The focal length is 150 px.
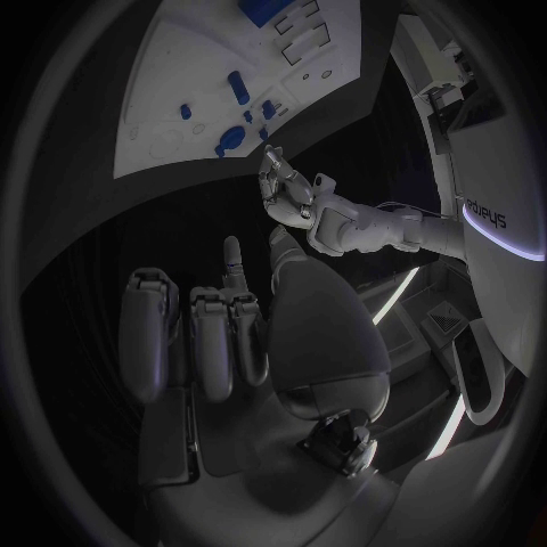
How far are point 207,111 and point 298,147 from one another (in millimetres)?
528

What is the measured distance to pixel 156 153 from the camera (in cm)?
17.7

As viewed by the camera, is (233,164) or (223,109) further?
(233,164)

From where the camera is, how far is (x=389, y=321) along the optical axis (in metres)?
2.08

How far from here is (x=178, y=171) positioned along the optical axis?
0.912 ft

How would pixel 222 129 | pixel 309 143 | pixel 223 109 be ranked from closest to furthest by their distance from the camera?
pixel 223 109 < pixel 222 129 < pixel 309 143

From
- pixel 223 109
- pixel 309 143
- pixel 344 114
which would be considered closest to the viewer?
pixel 223 109

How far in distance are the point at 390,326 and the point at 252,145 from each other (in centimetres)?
284.4

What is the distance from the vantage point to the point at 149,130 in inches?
5.04

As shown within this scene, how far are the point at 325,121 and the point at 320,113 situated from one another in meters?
0.09

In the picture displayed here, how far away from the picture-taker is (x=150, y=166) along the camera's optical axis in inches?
7.76

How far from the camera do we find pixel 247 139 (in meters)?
0.32

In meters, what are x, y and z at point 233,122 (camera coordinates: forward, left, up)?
(0.229, 0.065, 0.221)

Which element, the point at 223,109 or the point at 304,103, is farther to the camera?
the point at 304,103

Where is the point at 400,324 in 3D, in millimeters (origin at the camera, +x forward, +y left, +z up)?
(2007, -2252, -717)

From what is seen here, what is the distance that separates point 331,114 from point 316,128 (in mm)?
85

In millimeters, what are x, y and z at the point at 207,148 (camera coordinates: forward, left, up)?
(268, 126, 205)

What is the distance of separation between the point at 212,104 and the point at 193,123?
0.04 metres

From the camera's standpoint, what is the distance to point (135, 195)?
0.23m

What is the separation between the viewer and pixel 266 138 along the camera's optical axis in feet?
1.03

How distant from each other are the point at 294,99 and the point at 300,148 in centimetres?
43.7

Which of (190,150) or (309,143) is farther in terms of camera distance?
(309,143)

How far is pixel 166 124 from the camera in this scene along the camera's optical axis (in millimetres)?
141
